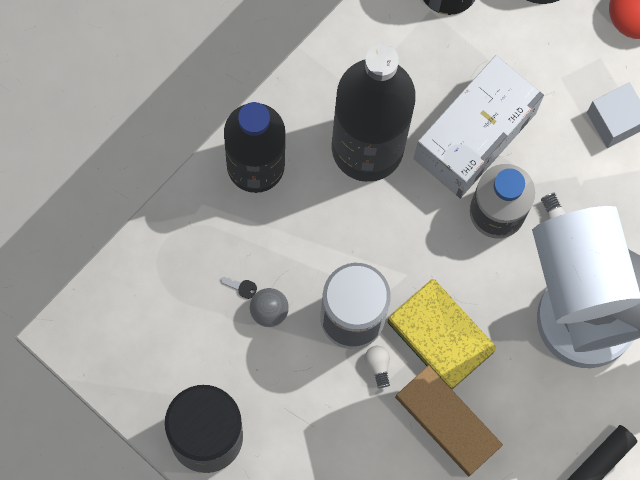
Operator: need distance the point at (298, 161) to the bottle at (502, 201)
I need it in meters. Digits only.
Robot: 0.24
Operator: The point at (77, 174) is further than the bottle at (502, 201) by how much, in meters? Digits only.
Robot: 0.75
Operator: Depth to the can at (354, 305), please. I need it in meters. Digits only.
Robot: 2.06
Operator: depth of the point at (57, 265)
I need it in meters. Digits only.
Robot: 2.83
